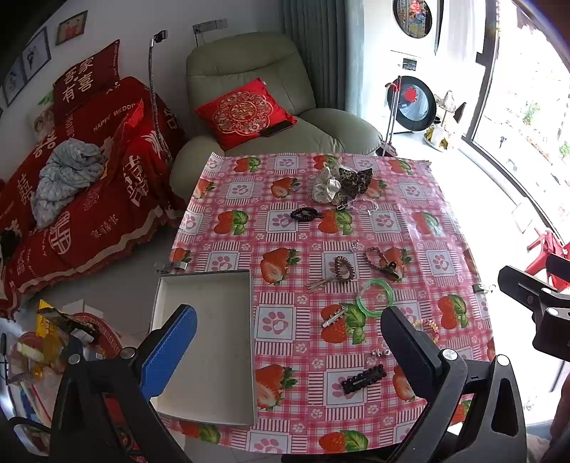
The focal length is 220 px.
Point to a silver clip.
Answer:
(335, 316)

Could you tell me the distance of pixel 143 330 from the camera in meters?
0.900

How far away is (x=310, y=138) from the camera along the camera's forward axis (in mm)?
910

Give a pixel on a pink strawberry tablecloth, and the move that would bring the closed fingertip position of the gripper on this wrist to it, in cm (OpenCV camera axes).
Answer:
(285, 228), offset (-0.4, -7.0, 38.7)

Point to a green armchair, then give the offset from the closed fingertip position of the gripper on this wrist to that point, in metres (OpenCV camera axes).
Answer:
(249, 56), offset (-0.228, -1.159, 0.824)

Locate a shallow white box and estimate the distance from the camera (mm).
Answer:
[207,342], 368 mm

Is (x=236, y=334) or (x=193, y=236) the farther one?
(x=193, y=236)

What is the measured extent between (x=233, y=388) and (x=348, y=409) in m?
0.203

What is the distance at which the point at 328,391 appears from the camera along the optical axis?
31.1cm

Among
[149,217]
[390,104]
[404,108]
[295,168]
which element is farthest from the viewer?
[404,108]

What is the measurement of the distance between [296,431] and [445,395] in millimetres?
353

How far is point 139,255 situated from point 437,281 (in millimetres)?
1459

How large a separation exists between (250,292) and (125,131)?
1007mm

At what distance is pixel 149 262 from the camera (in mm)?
1120

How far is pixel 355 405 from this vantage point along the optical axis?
0.952ft

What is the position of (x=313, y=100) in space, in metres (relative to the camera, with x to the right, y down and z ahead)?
(0.167, -0.927, 1.200)

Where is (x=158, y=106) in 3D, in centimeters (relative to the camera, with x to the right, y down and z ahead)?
(-91.0, -97.0, 113.3)

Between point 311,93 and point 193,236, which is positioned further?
point 311,93

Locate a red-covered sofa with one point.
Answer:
(98, 204)

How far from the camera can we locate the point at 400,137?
72.89 inches

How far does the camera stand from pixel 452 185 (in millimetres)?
1434

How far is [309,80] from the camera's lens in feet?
3.802
